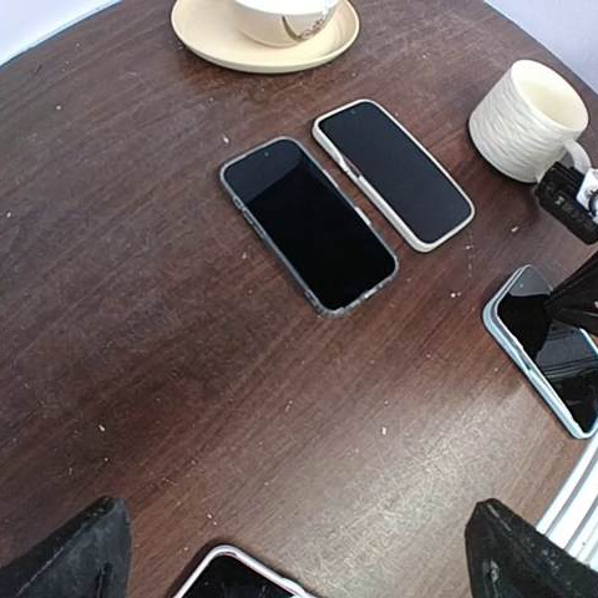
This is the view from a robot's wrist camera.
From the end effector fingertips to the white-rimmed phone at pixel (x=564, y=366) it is 31cm.
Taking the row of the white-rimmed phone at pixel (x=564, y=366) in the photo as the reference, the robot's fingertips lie below it.
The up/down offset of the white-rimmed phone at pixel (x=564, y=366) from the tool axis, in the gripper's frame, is 8cm down.
